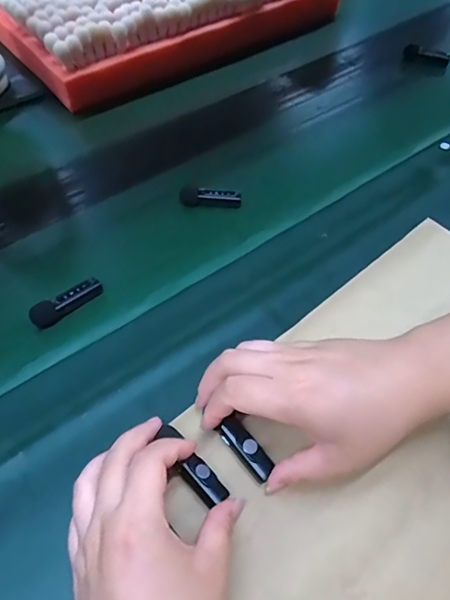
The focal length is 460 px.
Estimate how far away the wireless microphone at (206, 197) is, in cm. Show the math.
Opposite edges: (179, 196), (241, 198)
Real size across the view ~ 6.5 cm
Size in pixels = sqrt((241 - 179)**2 + (198 - 196)**2) = 62 px
Depth = focal length * real size / size in pixels = 460 * 6.5 / 62 = 48.2 cm
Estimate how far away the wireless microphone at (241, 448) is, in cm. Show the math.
Opposite edges: (222, 419), (268, 477)
Real size across the view ~ 5.0 cm
Size in pixels = sqrt((268 - 222)**2 + (477 - 419)**2) = 74 px
Depth = focal length * real size / size in pixels = 460 * 5.0 / 74 = 31.1 cm
